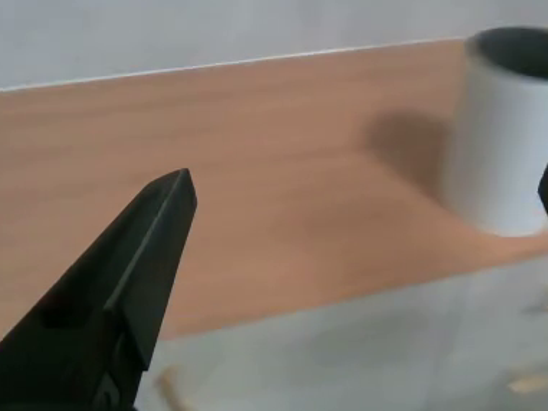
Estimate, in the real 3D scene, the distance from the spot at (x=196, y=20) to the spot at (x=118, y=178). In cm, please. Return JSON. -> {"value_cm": 38.0}
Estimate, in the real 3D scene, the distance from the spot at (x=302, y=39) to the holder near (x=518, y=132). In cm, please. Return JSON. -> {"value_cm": 59.6}
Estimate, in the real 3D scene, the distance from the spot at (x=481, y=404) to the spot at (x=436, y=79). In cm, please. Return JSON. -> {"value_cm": 65.3}
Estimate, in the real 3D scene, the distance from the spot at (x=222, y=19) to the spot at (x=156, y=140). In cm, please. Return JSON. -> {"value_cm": 30.3}
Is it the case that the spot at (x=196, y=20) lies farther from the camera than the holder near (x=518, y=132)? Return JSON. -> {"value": true}
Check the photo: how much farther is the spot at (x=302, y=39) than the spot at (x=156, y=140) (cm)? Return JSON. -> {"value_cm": 20.3}
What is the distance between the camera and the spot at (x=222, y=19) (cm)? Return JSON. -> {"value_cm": 88.8}
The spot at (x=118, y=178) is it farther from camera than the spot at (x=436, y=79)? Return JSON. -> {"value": false}
